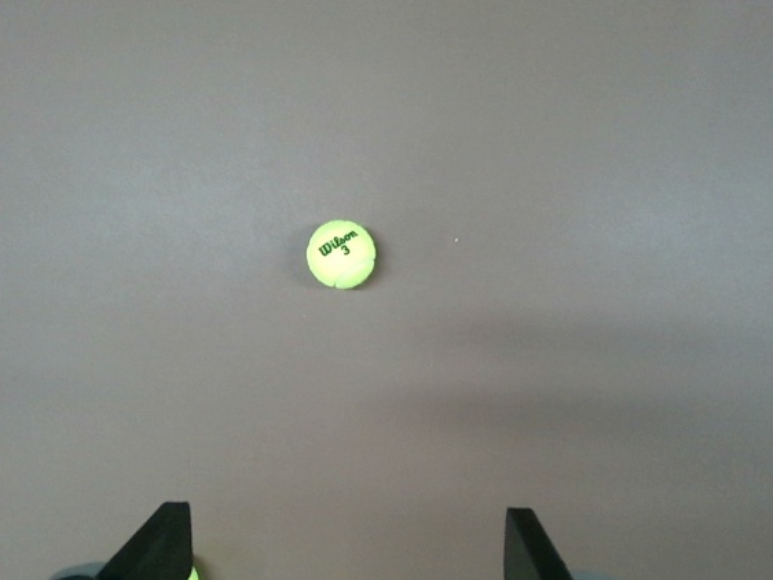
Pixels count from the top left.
Is the width of the tennis ball at pixel (x=340, y=253) above 5cm?
Yes.
